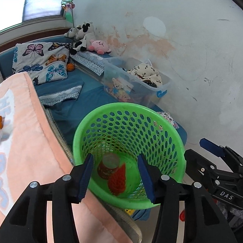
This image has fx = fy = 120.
Q1. The red-labelled cup located at (108,165) or the butterfly pillow located at (40,61): which one is farther away from the camera? Reply in plain English.
A1. The butterfly pillow is more distant.

Q2. The green perforated waste basket located at (171,131) or the pink blanket located at (30,149): which one is farther away from the camera? Reply in plain English.
A2. The green perforated waste basket is more distant.

Q3. The point at (181,61) or the point at (35,144): which one is farther away from the camera? Reply in plain English.
A3. The point at (181,61) is more distant.

Q4. The point at (20,156) or the point at (79,195): which one is farther away from the camera? Reply in plain English.
A4. The point at (20,156) is more distant.

Q5. The point at (210,109) or the point at (111,126): which one is farther away from the camera? Reply in plain English.
A5. The point at (210,109) is more distant.

